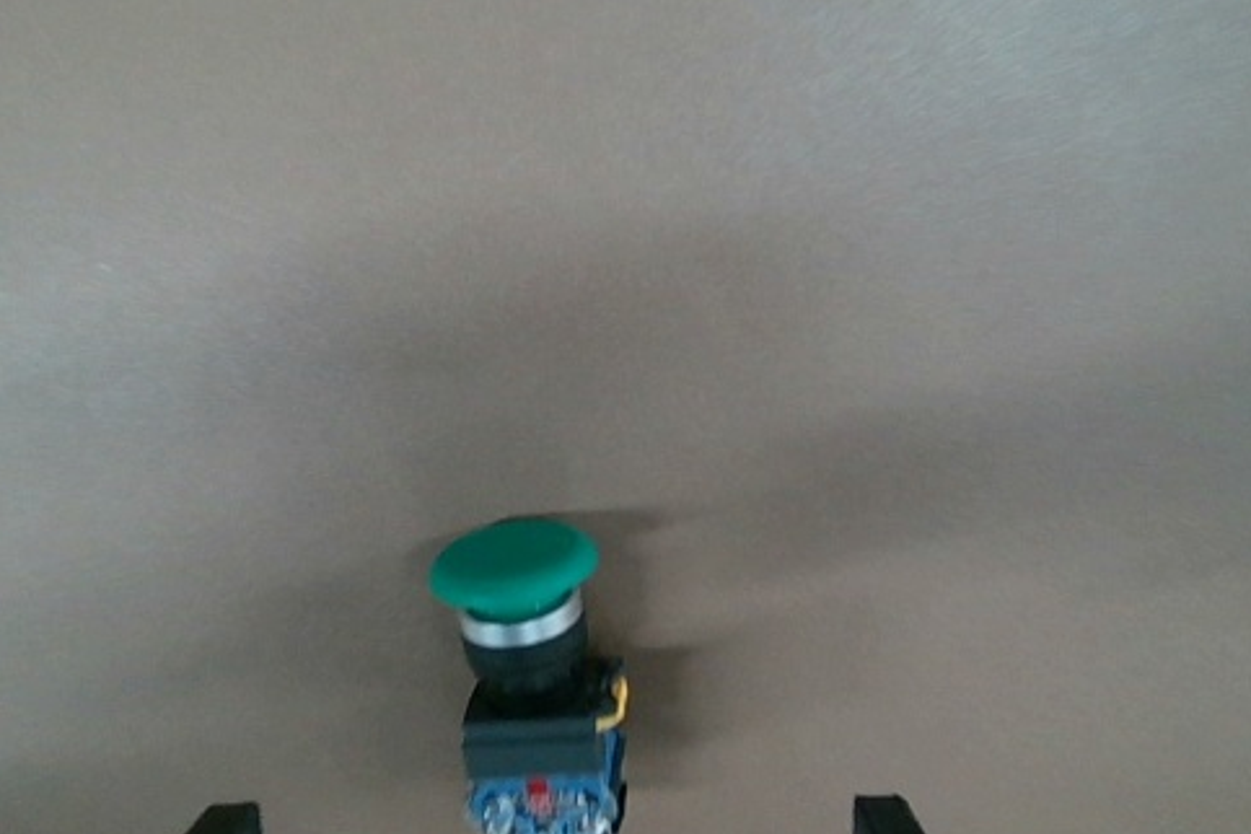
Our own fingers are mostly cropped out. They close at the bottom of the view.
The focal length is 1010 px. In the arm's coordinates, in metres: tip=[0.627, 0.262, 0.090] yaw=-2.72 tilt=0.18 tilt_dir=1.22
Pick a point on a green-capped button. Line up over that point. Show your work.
Green-capped button: pixel (506, 576)
Where the gripper would land: (623, 602)
Error right in the picture ≈ -0.022 m
Error up in the picture ≈ 0.017 m
Picture right, in the arm's axes = (cos(yaw), sin(yaw)) = (cos(-2.72), sin(-2.72)) = (-0.912, -0.409)
Picture up, in the arm's axes = (-sin(yaw), cos(yaw)) = (0.409, -0.912)
Move = error right · picture right + error up · picture up = -0.022 · (-0.912, -0.409) + 0.017 · (0.409, -0.912) = (0.027, -0.007) m
New position = tip + move = (0.627, 0.262) + (0.027, -0.007) = (0.654, 0.255) m
Distance to move = √(0.027² + (-0.007)²) = 0.028 m
Already lined up (within 0.02 m)? 0.028 ≥ 0.02, so no
